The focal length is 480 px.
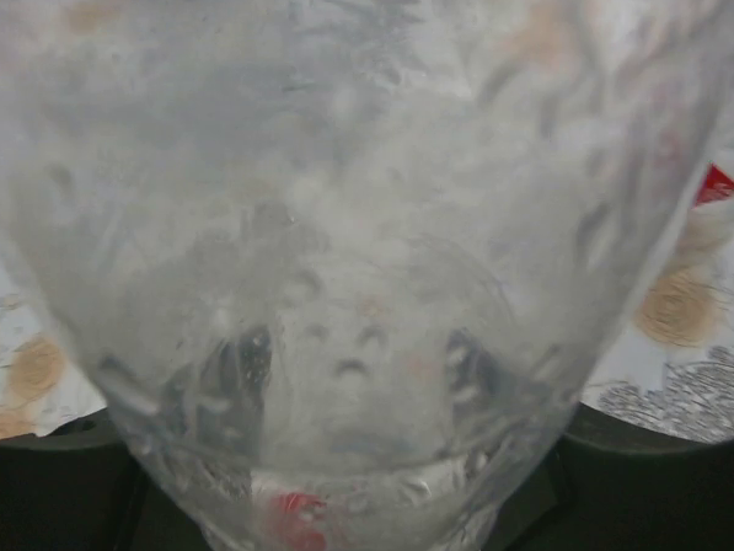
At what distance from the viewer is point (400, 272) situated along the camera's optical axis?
23.4 centimetres

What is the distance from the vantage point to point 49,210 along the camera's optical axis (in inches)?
10.51

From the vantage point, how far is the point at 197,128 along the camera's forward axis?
27.6 cm

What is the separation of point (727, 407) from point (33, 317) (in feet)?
1.10

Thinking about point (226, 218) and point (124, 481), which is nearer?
point (124, 481)

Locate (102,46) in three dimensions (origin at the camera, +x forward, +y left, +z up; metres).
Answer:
(0.283, 0.157, 0.136)

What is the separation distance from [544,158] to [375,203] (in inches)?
3.65

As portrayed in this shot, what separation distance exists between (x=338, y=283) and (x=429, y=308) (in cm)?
4.5

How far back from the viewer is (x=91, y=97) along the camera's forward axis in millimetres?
277

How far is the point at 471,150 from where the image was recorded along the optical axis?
0.25m

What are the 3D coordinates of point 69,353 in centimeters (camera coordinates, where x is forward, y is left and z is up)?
(24.0, 15.1, -4.0)

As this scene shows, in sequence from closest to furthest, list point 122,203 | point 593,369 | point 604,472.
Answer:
point 604,472
point 593,369
point 122,203

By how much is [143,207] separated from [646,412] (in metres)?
0.27

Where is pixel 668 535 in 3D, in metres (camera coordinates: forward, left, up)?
(0.053, -0.034, -0.029)

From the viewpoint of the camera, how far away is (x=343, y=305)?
227 mm

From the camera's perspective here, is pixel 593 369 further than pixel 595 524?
Yes

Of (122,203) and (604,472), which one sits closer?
(604,472)

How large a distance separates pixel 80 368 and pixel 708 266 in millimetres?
313

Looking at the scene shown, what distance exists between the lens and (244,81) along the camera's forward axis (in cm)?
28.4

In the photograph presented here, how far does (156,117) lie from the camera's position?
0.917ft

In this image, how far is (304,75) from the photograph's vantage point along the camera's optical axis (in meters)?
0.29

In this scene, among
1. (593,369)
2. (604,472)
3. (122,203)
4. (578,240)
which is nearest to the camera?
(604,472)
